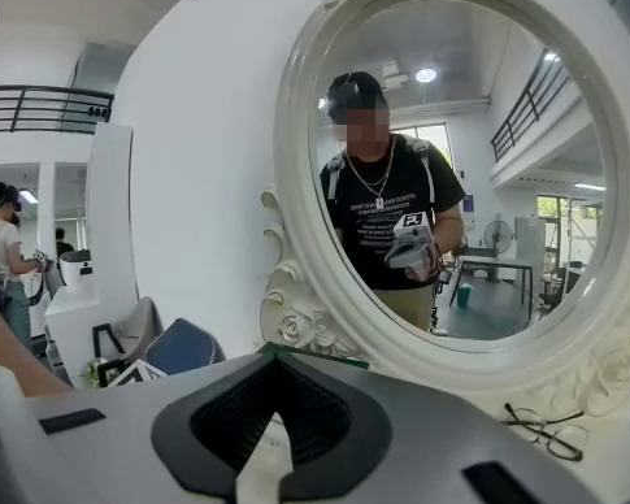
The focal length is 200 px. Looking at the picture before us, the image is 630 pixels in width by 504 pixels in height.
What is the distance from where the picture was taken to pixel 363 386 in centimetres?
7.3

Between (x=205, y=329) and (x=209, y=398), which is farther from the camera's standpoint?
(x=205, y=329)

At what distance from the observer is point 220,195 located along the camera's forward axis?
42.3 centimetres

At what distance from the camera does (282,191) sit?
0.29 meters

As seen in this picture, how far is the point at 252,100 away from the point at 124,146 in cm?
119.4

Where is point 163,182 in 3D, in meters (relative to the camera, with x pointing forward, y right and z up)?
(0.582, -0.562, 0.270)

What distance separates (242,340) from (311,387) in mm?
452

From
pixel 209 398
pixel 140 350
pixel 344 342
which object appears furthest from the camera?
pixel 140 350

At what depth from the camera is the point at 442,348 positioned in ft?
0.79

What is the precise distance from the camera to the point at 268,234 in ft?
1.08

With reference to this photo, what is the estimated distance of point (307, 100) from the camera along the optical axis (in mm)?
269

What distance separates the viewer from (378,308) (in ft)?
0.89

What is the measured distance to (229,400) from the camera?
0.203ft

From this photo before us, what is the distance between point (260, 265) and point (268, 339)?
14.8 cm

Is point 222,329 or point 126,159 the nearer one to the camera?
point 222,329

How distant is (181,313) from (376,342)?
0.70 metres

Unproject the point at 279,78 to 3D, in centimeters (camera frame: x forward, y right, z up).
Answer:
(30.7, -5.5, 34.0)

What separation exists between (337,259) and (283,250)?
0.291 feet

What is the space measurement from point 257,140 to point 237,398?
16.17 inches

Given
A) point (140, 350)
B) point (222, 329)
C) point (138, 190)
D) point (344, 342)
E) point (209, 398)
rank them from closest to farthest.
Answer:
point (209, 398) < point (344, 342) < point (222, 329) < point (140, 350) < point (138, 190)

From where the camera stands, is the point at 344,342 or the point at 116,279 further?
the point at 116,279

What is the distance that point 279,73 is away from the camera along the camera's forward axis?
306 mm

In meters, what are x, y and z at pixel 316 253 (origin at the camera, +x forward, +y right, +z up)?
(0.281, 0.002, -0.003)
